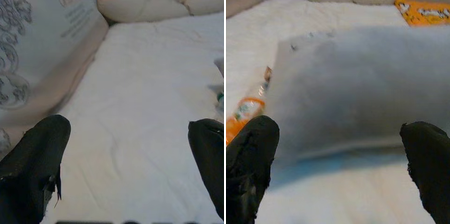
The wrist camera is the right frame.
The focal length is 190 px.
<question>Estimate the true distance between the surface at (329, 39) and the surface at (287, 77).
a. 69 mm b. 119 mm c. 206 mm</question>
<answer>a</answer>
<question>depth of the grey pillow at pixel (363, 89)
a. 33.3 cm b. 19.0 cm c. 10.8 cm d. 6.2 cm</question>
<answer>b</answer>
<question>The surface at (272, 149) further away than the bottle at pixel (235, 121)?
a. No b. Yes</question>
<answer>a</answer>
